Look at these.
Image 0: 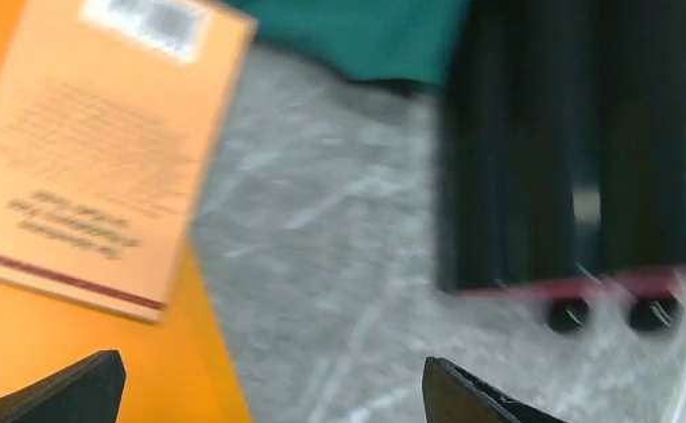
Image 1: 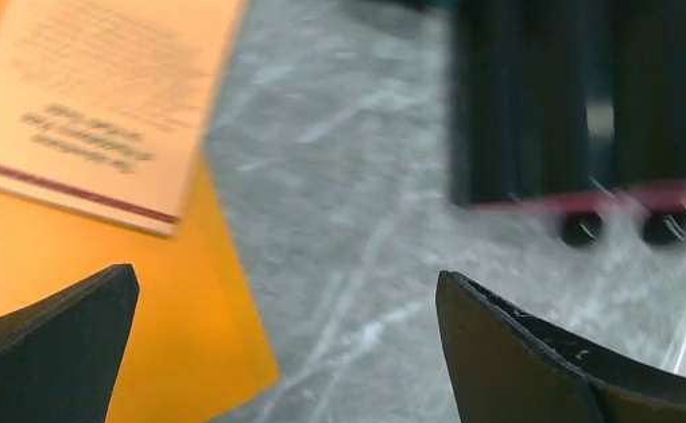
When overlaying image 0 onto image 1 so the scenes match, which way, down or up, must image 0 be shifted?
Up

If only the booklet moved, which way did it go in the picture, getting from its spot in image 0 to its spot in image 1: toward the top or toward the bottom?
Toward the top

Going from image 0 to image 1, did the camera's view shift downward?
Yes

